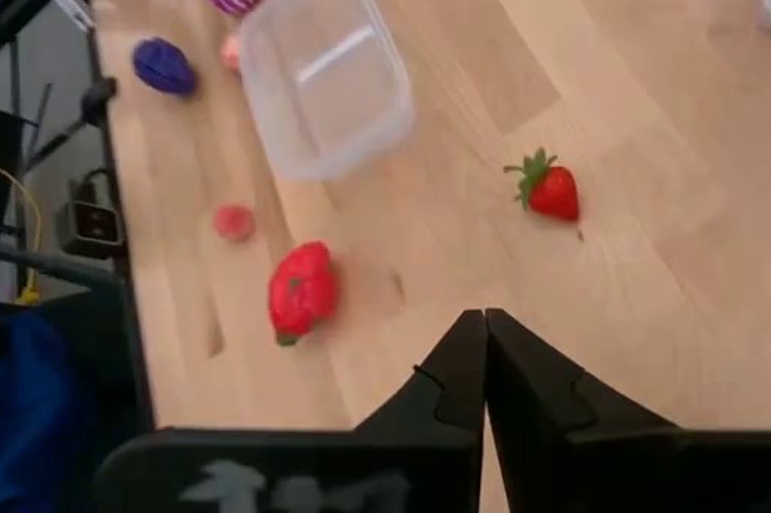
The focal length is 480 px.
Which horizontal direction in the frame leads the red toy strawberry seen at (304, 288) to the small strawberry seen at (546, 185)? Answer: Right
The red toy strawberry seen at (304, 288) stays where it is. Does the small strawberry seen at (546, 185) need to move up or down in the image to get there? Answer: Down
